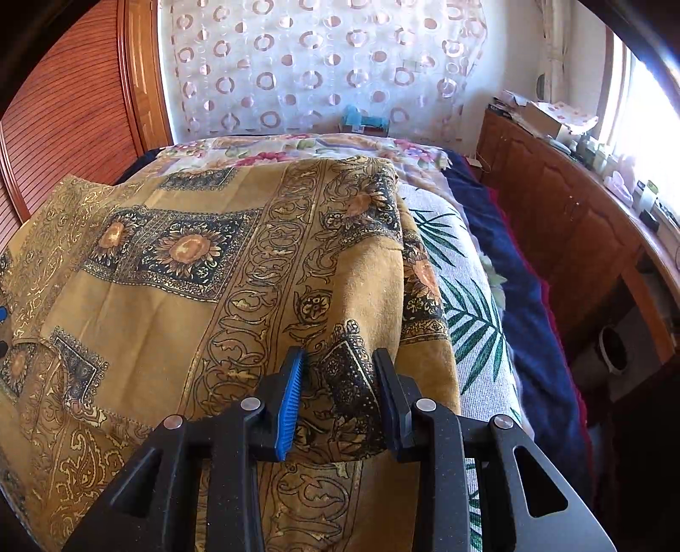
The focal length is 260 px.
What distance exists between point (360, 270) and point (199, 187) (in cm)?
22.1

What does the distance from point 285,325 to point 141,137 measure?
1.308 metres

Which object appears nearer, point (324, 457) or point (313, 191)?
point (324, 457)

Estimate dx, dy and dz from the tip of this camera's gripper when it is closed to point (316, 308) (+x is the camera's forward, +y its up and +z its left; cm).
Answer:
(0.3, 2.9, 1.2)

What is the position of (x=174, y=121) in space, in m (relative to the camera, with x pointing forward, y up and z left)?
(1.411, 1.277, 1.227)

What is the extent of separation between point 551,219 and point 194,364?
135.7cm

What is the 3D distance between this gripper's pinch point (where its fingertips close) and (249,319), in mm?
55

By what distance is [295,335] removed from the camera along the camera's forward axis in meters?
0.126

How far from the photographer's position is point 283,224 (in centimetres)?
18.8

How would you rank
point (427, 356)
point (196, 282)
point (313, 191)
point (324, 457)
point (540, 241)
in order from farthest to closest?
point (540, 241) > point (313, 191) > point (196, 282) > point (427, 356) > point (324, 457)

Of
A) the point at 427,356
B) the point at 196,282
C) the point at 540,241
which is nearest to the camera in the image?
the point at 427,356

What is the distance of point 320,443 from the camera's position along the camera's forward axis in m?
0.086

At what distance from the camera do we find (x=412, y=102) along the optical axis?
1327 millimetres

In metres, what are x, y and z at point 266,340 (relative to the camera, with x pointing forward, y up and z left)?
(0.130, -0.024, 0.036)

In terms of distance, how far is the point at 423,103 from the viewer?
132.1 cm

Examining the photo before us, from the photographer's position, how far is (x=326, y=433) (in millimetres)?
87

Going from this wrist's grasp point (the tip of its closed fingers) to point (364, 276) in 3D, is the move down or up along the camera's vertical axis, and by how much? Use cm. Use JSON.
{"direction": "up", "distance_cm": 4.4}

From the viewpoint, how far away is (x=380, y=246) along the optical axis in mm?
134

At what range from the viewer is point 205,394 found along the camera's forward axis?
116mm

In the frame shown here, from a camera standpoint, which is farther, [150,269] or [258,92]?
[258,92]

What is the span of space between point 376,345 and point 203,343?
94 mm

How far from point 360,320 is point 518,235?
57.35 inches

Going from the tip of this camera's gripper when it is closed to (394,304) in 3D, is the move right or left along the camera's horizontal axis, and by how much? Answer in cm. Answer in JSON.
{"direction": "right", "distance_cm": 2.4}

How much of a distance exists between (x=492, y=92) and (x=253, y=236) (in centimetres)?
190.7

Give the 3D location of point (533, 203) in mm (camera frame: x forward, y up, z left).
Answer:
(1021, 444, -971)

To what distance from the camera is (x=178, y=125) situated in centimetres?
144.4
